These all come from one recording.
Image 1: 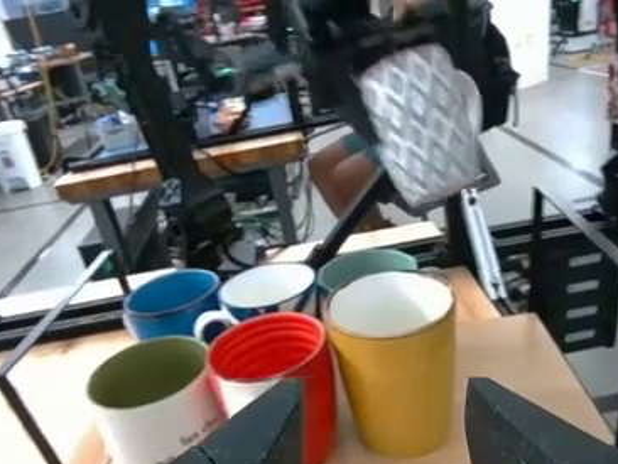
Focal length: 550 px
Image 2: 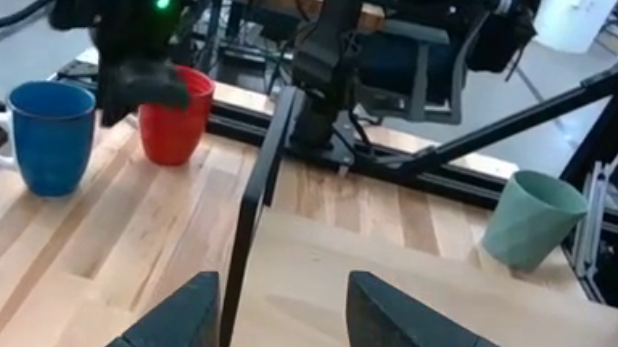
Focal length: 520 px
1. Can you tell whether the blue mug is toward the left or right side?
Left
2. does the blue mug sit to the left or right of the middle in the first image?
Left
